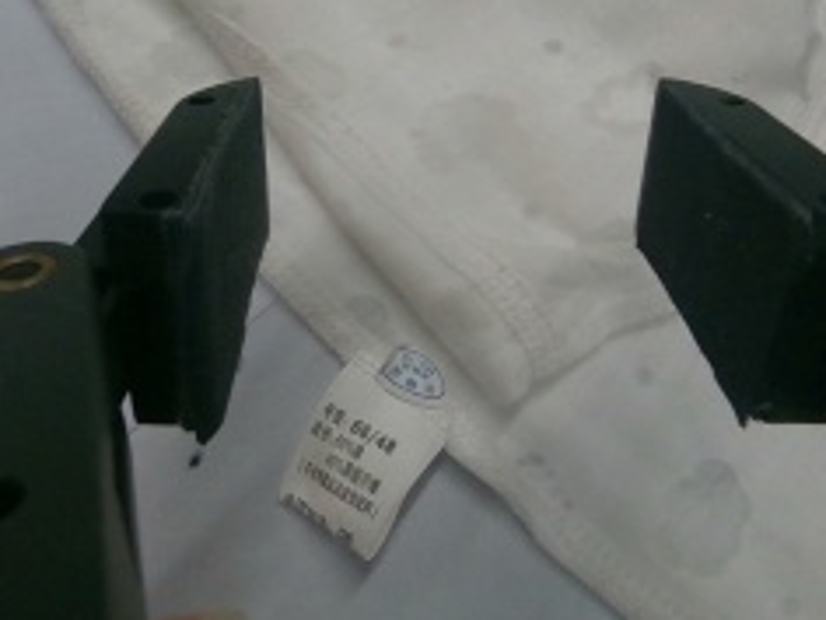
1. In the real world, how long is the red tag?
not in this picture
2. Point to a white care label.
[372, 453]
